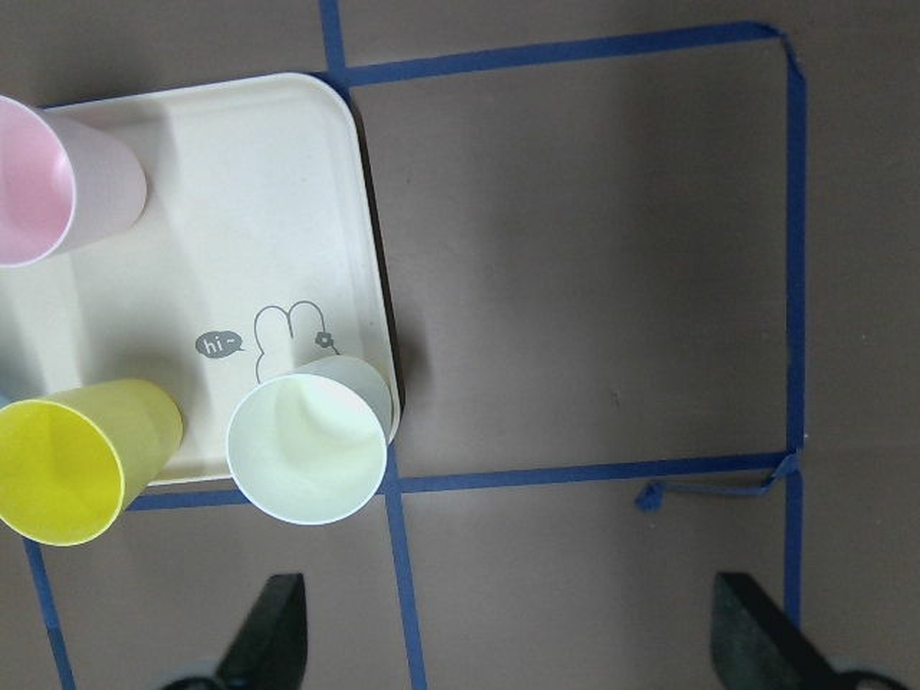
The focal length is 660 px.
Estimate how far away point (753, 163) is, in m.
0.35
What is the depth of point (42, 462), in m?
0.36
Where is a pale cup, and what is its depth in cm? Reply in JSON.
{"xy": [311, 447], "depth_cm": 38.0}
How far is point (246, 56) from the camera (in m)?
0.35
